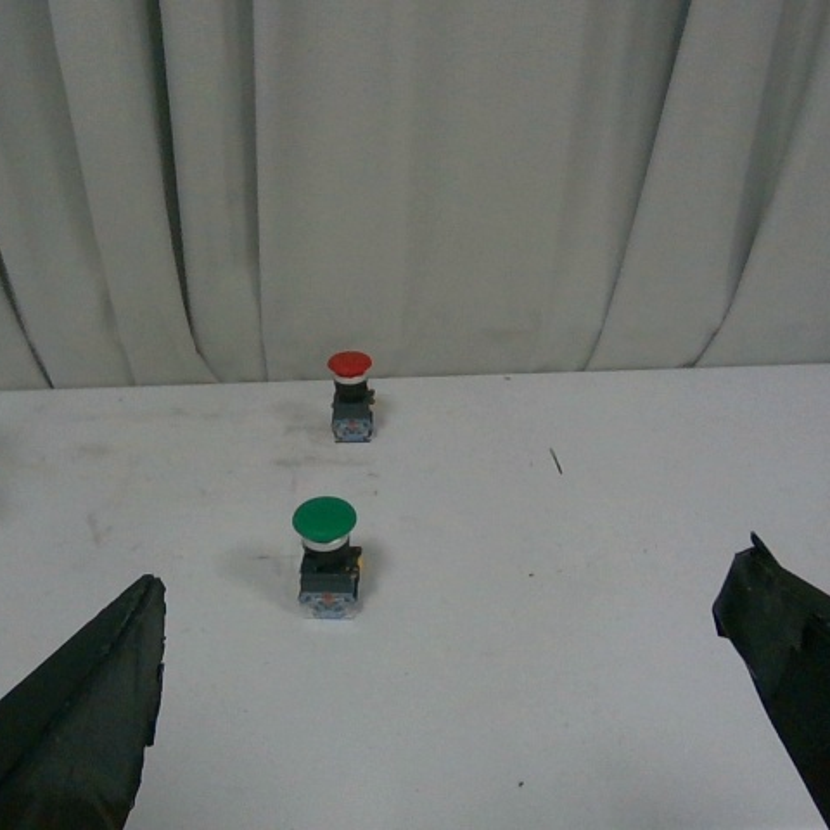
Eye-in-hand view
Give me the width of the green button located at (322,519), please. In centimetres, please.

3.6 cm

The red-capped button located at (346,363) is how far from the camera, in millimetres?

578 mm

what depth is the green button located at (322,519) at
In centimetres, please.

40.1 cm

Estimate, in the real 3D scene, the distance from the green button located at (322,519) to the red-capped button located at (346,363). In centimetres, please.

20.6 cm

